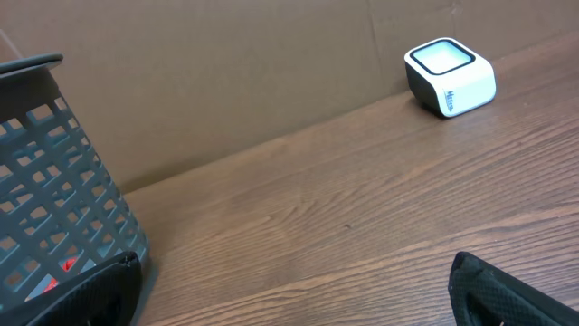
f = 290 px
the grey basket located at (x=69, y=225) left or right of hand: left
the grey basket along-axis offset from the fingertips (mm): 144
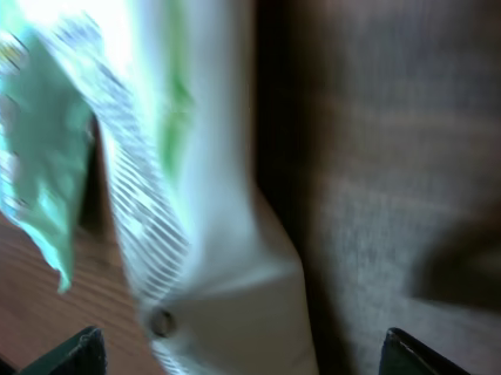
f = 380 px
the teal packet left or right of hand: left
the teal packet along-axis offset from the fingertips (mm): 45
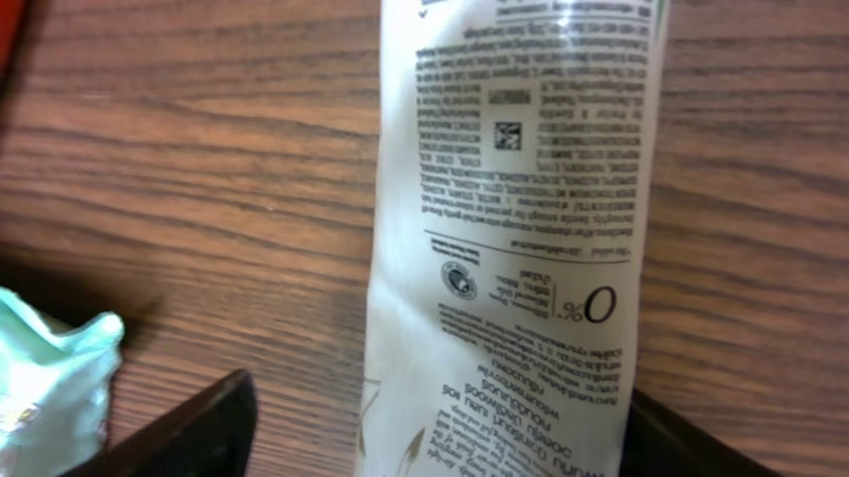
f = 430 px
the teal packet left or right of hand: left
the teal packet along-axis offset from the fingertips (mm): 25
